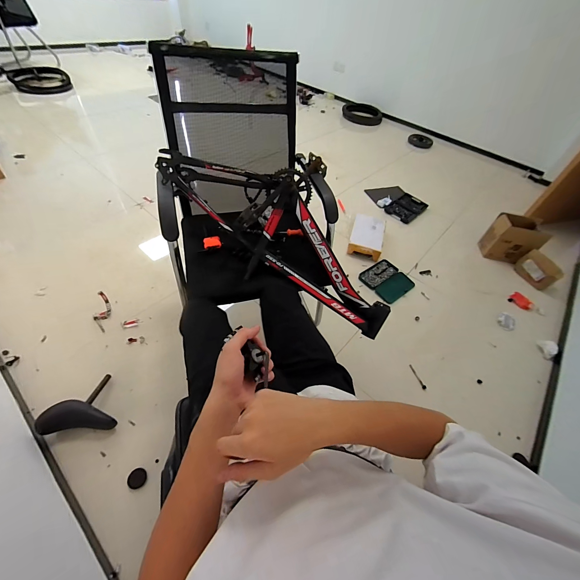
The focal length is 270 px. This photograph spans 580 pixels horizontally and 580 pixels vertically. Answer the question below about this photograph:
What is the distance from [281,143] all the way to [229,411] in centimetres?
96.3

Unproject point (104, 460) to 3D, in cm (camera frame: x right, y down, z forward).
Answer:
(-61.5, 56.5, 90.5)

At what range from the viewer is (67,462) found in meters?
0.88

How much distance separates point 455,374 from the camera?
4.019 ft

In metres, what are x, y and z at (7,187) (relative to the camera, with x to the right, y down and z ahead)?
(-1.892, -0.687, 1.831)

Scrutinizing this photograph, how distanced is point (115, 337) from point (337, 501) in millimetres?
1165

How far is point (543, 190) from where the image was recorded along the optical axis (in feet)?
5.86

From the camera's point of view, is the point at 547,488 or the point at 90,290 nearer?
the point at 547,488

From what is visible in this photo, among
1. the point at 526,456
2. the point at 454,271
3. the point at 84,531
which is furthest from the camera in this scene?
the point at 454,271

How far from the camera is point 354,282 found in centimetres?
155.7

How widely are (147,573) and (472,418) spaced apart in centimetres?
126.2

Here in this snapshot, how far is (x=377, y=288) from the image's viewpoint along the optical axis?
4.922 ft

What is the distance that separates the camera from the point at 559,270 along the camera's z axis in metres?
1.47

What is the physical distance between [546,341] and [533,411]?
15.46 inches

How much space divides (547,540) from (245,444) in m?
0.27

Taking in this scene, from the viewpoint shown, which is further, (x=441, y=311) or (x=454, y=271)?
(x=454, y=271)

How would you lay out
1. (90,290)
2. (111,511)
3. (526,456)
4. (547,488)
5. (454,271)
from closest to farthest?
(547,488) < (111,511) < (526,456) < (90,290) < (454,271)

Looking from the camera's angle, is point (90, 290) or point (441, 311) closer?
point (90, 290)

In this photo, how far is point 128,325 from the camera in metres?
1.21

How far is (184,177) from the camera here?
95.3 cm

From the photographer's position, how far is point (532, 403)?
1.16 m

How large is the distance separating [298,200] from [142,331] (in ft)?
2.92

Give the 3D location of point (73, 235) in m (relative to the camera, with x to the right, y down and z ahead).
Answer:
(-1.292, -0.326, 1.629)
